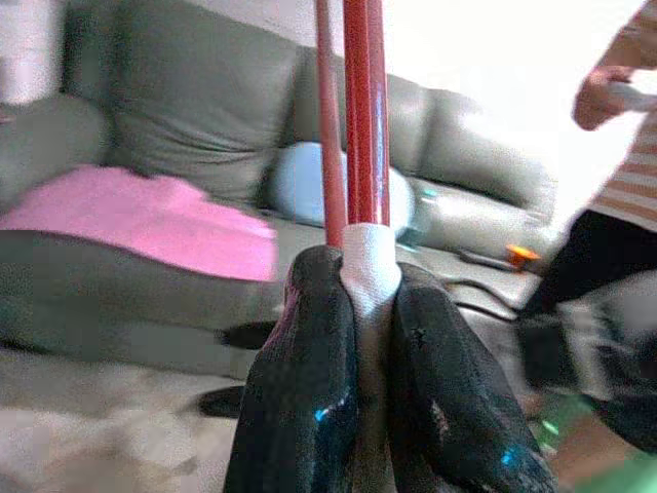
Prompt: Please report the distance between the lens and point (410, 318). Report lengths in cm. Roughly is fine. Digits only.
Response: 7

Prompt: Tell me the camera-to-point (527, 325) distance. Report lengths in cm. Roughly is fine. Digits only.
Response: 31

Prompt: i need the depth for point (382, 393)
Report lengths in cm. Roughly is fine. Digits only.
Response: 7

